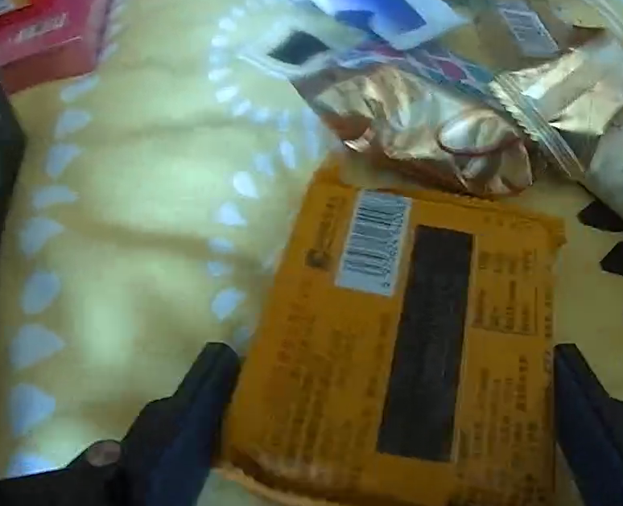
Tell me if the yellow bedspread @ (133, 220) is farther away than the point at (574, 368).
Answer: yes
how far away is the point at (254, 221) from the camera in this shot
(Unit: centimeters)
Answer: around 14.5cm
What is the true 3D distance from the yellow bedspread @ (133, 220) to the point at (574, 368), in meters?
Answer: around 0.128m
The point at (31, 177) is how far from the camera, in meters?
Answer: around 0.160m
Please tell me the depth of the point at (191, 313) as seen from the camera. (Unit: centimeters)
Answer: around 12.8cm
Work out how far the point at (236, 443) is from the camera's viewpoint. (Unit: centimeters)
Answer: around 9.8cm
